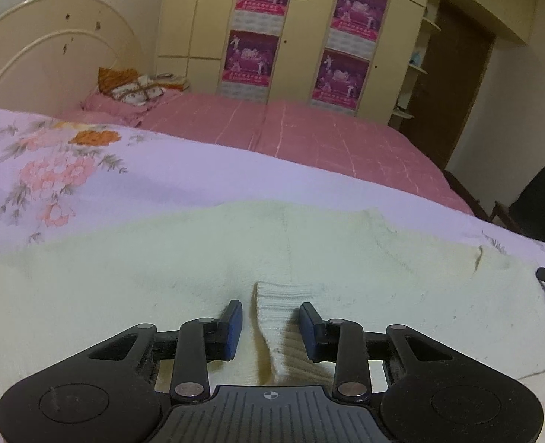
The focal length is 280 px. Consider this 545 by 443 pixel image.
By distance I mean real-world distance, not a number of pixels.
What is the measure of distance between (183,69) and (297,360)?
2.389 metres

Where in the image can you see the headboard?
(48, 52)

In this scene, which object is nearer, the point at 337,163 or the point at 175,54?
the point at 337,163

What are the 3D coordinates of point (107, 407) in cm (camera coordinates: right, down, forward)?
(-3.8, 4.1, 4.5)

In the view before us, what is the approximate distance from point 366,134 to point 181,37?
1.610 m

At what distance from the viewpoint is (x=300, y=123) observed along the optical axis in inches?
55.18

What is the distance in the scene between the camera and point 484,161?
2445 millimetres

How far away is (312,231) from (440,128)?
3.351 meters

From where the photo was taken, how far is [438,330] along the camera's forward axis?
0.523ft

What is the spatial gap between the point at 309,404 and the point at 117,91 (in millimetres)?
1670

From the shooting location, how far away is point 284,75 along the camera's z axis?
2074 mm

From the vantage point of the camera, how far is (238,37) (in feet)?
6.071

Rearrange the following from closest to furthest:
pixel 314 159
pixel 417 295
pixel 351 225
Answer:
pixel 417 295
pixel 351 225
pixel 314 159

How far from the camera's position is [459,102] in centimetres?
250.5

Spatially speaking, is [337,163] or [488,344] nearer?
[488,344]

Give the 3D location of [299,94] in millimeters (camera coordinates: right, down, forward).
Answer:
(228, -1068, 2184)

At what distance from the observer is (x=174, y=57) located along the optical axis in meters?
1.900

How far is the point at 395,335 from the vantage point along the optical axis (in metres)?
0.087
